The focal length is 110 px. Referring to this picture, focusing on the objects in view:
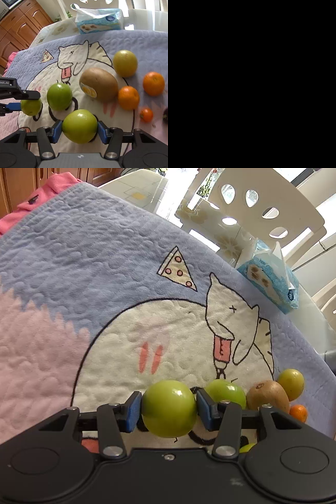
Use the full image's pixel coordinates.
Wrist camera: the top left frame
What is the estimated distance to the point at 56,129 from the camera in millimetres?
99

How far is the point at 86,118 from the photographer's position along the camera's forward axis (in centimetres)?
11.4

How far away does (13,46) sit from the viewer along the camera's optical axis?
1061 mm

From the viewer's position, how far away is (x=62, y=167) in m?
0.04

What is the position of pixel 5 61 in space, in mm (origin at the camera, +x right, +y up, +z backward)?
(-879, 283, -996)

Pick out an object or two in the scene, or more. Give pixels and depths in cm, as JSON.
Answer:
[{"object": "brown kiwi", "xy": [100, 84], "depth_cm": 16.0}, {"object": "blue tissue box", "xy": [98, 20], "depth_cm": 26.8}, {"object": "small orange fruit", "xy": [145, 114], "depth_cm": 13.7}, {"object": "yellow-green fruit", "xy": [125, 63], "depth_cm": 17.0}]

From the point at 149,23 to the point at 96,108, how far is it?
0.32 m

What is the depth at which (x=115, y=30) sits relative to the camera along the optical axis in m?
0.27

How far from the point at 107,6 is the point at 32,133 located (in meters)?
0.56

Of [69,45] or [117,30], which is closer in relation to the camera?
[117,30]

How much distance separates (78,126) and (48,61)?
0.796 feet

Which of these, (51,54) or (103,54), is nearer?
(103,54)

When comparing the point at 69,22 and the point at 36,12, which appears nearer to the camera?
the point at 69,22

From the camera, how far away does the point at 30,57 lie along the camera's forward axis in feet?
1.15

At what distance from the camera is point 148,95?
0.16 metres

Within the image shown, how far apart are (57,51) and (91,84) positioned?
0.19m

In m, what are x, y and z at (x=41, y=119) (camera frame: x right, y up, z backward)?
(-0.092, -0.076, -0.218)

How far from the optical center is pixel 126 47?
0.22 meters
